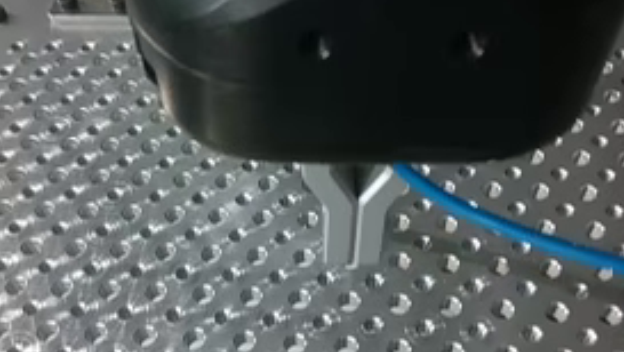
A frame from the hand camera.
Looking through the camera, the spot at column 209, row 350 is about 267 mm away.
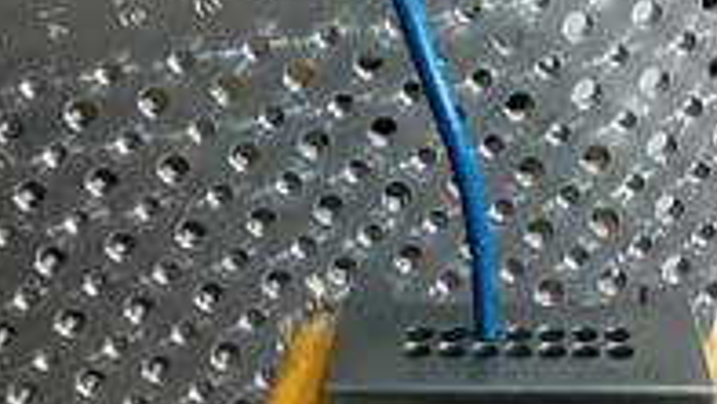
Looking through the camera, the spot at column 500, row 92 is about 312 mm away.
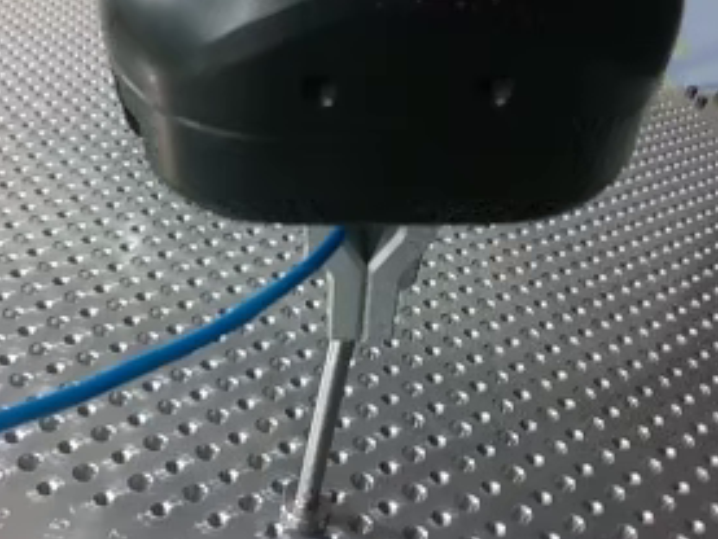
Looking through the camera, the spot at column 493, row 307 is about 419 mm away.
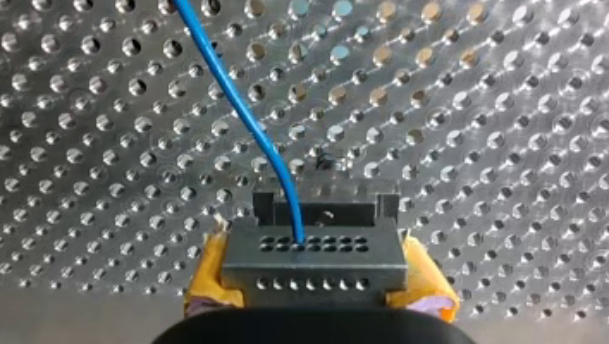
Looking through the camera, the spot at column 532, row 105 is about 253 mm away.
